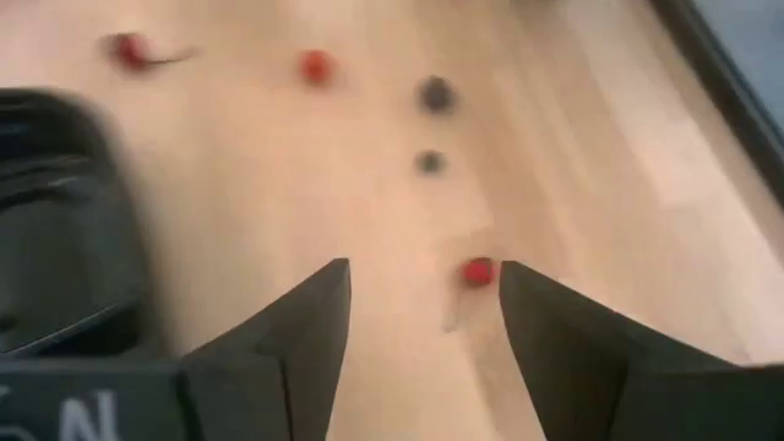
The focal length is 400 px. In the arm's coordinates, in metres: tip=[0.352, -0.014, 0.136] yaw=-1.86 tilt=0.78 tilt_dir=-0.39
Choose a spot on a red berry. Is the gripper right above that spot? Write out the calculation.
Red berry: at (477, 270)
Spot straight below the gripper: (386, 347)
Offset right in the image ≈ 0.056 m
Offset up in the image ≈ 0.047 m
Image right, in the arm's axes = (cos(yaw), sin(yaw)) = (cos(-1.86), sin(-1.86)) = (-0.285, -0.958)
Image up, in the arm's axes = (-sin(yaw), cos(yaw)) = (0.958, -0.285)
Move = offset right × image right + offset up × image up = 0.056 × (-0.285, -0.958) + 0.047 × (0.958, -0.285) = (0.029, -0.067) m
New position = tip + move = (0.352, -0.014) + (0.029, -0.067) = (0.381, -0.081) m
Length of the move = √(0.029² + (-0.067)²) = 0.073 m
Lined up (within 0.02 m)? 0.073 ≥ 0.02, so no
